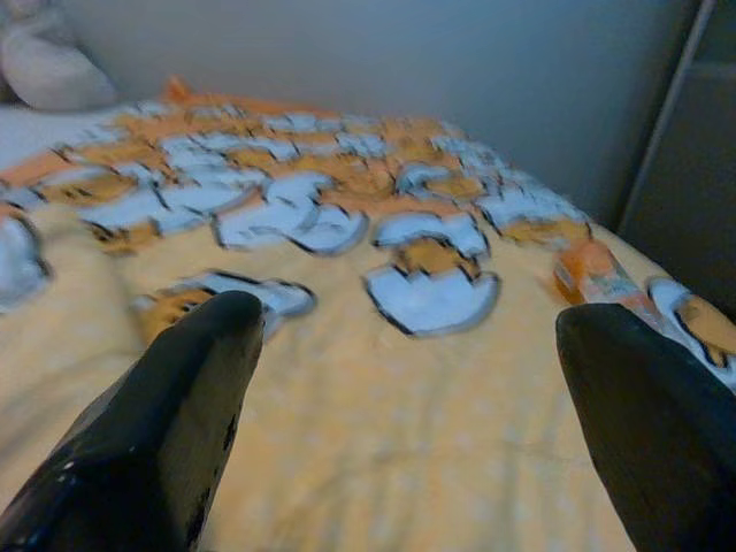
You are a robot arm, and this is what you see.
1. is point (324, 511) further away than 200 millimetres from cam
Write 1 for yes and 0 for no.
1
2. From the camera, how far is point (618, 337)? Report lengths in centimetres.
Point (618, 337) sits about 8 centimetres away.
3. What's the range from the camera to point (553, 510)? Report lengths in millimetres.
I'd estimate 263 millimetres.
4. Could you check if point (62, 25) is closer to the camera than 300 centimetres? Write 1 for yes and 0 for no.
1
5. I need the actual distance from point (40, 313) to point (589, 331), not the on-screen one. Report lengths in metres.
Best guess: 0.31 metres.
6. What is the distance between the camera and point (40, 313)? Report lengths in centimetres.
Depth: 28 centimetres.
